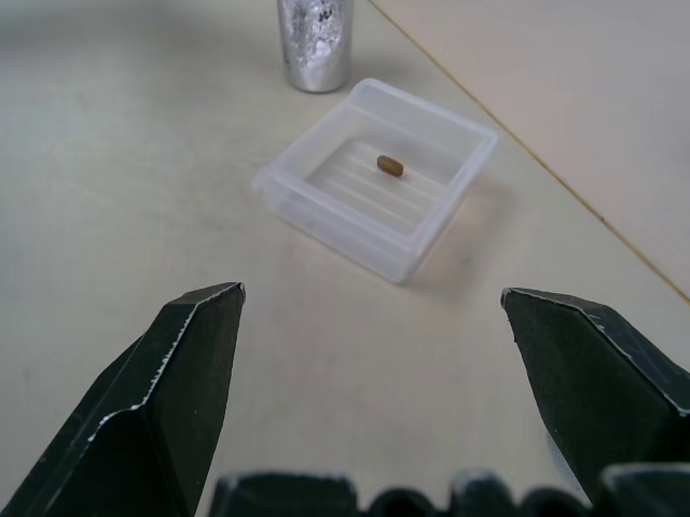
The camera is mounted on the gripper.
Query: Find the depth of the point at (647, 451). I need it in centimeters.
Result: 6.1 centimeters
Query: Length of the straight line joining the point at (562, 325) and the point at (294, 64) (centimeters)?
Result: 30.7 centimeters
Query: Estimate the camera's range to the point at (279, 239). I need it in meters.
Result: 0.263 meters
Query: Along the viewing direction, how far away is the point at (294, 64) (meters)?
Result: 0.328 meters
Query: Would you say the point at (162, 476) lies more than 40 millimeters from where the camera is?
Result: yes
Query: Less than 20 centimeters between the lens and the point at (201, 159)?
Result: no
